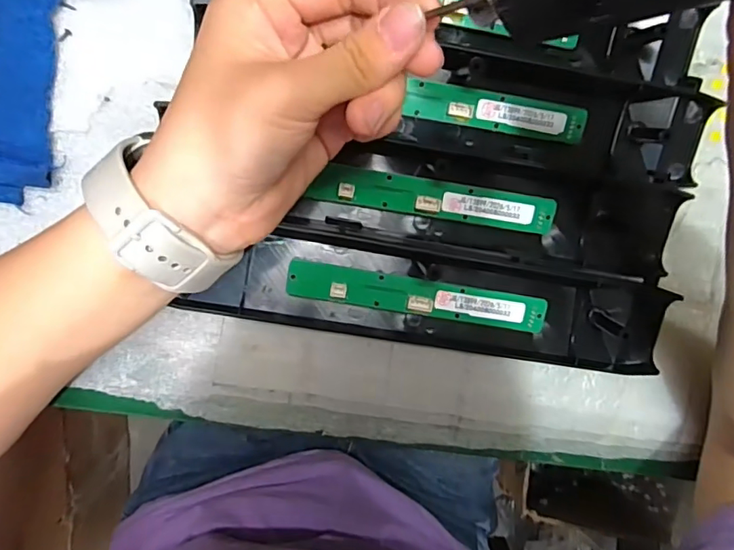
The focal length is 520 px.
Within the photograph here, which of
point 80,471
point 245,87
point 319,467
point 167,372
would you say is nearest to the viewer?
point 245,87

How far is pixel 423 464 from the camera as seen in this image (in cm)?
47.9

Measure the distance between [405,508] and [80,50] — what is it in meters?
0.39

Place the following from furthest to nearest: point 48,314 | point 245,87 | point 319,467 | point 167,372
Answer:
point 319,467, point 167,372, point 48,314, point 245,87

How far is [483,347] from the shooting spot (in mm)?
289

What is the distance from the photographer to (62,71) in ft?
0.87

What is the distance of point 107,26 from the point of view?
0.27 metres

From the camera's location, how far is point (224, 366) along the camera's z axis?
27.8 cm

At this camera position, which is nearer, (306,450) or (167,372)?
(167,372)

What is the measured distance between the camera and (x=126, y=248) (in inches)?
7.27

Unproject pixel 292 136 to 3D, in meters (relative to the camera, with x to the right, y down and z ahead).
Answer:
(-0.025, -0.048, 0.179)

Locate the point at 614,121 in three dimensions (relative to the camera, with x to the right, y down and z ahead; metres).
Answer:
(0.137, -0.085, 0.285)

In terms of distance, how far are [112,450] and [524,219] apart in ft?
2.98

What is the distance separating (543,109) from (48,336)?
259 millimetres

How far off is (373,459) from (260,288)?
0.27 meters

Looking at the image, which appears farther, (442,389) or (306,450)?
(306,450)

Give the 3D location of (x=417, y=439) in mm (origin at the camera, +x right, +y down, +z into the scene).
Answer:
(29, 93, 293)

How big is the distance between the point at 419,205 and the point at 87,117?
17.6 cm

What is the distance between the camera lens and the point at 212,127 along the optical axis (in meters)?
0.17

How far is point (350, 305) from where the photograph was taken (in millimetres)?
278

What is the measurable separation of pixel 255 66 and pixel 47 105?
6.07 inches

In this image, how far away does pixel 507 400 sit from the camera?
0.29 m
